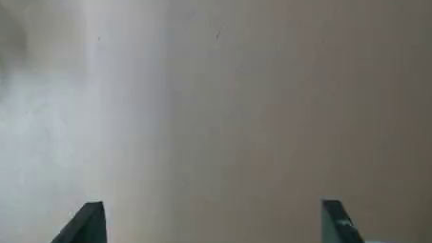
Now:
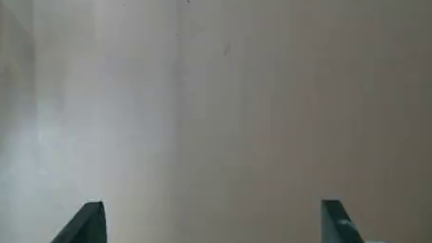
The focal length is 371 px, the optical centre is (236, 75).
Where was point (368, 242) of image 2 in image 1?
on the gripper
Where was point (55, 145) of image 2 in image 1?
[49, 133]
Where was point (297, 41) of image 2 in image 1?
[290, 24]
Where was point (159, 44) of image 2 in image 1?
[151, 30]
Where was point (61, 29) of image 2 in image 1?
[51, 16]
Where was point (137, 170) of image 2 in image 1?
[132, 157]
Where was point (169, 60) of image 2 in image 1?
[161, 46]
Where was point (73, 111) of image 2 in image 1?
[66, 100]
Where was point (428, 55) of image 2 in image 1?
[423, 37]
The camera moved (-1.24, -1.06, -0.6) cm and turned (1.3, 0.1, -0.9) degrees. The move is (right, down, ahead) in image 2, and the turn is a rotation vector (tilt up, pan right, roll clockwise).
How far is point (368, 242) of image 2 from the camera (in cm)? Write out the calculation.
Match in image 1: it moves with the camera, so can't triangulate
Depth by eye ≈ 63.7 cm
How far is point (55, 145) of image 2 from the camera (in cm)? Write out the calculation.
Match in image 1: (49, 133)
Lens distortion: small
Without the rotation = (49, 133) rotated by (-1.3, -0.1, 0.9) degrees = (47, 139)
Shift in x = 47 - 55 = -8 px, too small to triangulate
Depth by eye ≈ 61.8 cm
